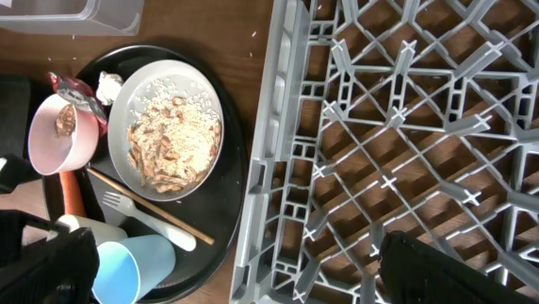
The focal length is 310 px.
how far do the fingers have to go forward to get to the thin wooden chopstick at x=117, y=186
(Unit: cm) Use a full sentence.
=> The gripper's remaining advance to be level with the thin wooden chopstick at x=117, y=186 is 30.5 cm.
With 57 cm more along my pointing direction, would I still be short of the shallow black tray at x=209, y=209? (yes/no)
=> No
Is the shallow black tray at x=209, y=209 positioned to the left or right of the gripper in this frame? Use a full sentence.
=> Relative to the gripper, the shallow black tray at x=209, y=209 is on the left.
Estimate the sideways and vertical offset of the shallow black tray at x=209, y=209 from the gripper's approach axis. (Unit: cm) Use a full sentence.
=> The in-plane displacement from the gripper axis to the shallow black tray at x=209, y=209 amounts to 4.0 cm to the left and 17.9 cm down.
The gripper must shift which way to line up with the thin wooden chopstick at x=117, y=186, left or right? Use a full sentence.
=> To line up with the thin wooden chopstick at x=117, y=186, the gripper must shift left.
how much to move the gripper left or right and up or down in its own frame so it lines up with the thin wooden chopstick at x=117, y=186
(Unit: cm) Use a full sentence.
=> To center the thin wooden chopstick at x=117, y=186 on the tool axis, the gripper moves 18.3 cm to the left and 18.7 cm down.
